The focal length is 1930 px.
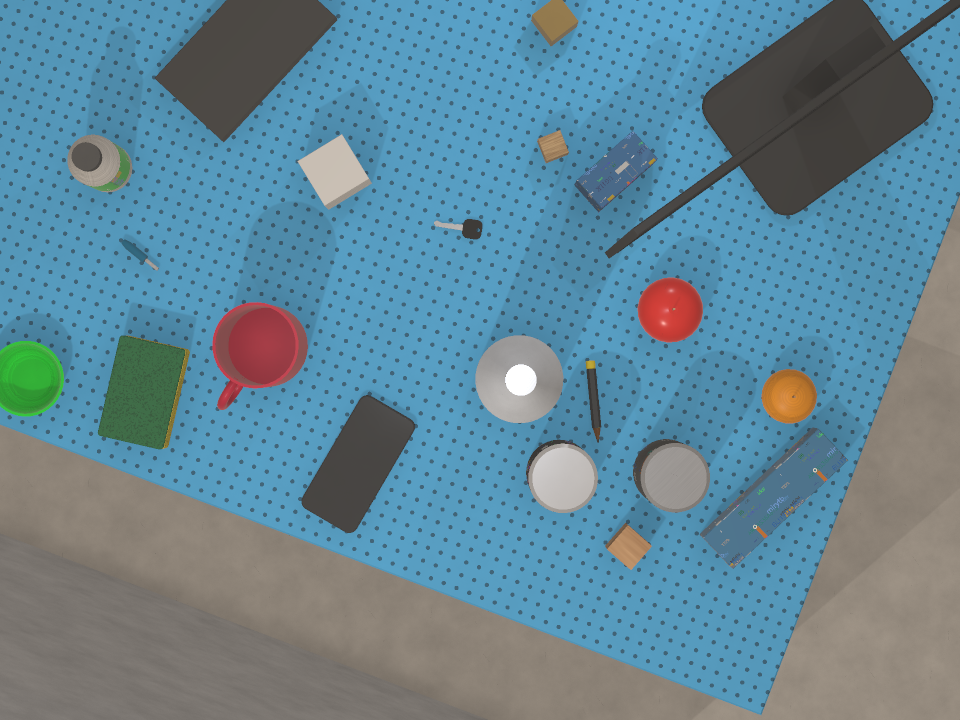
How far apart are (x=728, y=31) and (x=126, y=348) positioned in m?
0.756

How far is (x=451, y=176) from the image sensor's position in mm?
2157

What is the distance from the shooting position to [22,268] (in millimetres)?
2157

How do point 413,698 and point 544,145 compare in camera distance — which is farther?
point 413,698

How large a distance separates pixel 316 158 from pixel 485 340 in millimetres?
276

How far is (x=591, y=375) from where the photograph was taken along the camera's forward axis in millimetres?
2147

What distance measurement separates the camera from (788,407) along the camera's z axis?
82.81 inches

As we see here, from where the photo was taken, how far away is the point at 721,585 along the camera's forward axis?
215.7 cm

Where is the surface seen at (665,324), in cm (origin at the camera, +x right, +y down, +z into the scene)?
(20.2, -3.9, 209.5)

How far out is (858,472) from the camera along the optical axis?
307.0 cm

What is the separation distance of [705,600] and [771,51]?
0.617 metres

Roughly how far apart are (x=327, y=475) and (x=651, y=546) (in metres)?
0.368

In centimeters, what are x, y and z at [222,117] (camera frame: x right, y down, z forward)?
(-28.6, -26.9, 213.7)

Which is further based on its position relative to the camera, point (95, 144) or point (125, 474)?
point (125, 474)

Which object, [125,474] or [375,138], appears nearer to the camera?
[375,138]

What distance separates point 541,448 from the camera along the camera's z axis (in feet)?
6.866

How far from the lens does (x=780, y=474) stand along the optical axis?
2.118 m
